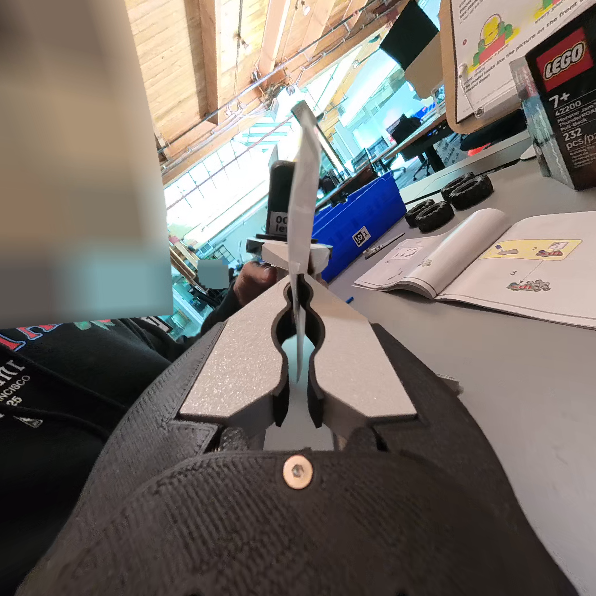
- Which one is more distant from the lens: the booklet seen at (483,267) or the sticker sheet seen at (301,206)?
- the booklet
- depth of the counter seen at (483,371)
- 0.169 m
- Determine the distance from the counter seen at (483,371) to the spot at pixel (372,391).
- 0.147 m
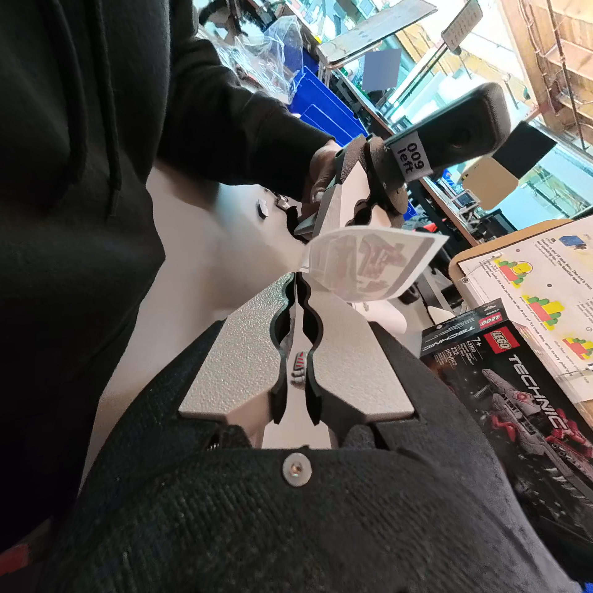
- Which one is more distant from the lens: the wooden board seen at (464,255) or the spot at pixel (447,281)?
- the spot at pixel (447,281)
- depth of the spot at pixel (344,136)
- 0.620 m
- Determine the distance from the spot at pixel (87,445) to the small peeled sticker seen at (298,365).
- 0.166 m
